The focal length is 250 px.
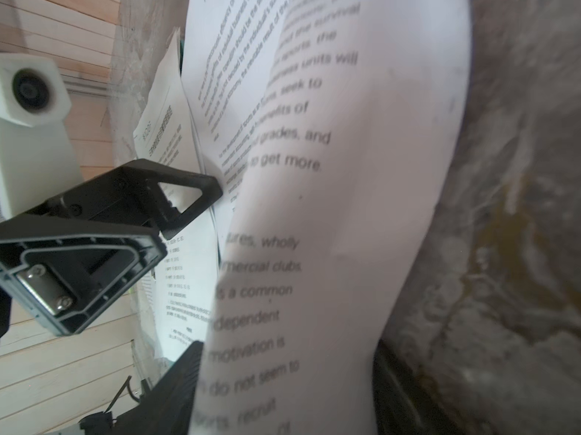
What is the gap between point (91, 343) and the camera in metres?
0.72

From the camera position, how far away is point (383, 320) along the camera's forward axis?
0.293ft

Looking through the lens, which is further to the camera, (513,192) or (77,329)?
(77,329)

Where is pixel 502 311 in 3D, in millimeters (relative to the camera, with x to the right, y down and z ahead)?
(55, 23, 67)

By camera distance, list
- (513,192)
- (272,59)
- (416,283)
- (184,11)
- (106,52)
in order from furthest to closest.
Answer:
(106,52)
(184,11)
(272,59)
(416,283)
(513,192)

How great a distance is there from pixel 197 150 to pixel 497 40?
7.60 inches

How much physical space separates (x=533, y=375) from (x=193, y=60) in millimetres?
241

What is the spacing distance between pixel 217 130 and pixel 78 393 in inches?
36.68

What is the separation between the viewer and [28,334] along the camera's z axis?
2.088 ft

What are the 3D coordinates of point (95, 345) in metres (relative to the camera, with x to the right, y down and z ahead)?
(-0.579, 0.357, 0.726)

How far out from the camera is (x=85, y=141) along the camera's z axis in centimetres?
71.3

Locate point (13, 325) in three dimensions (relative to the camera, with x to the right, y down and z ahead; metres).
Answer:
(-0.712, 0.261, 0.619)

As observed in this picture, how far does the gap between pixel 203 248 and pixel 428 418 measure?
19.1 centimetres

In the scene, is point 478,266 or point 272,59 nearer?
point 478,266

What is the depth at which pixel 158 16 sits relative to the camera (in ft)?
0.84

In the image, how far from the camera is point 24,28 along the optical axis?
1.620ft

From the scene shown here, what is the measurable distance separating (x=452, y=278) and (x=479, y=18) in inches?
2.56

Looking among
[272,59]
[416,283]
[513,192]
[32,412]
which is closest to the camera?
[513,192]

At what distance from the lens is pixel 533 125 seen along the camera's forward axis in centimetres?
5.9

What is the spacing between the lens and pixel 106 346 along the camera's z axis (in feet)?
2.44

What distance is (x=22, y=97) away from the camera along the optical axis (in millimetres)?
131

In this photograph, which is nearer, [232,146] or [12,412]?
[232,146]

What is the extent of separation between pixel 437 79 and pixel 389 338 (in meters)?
0.08
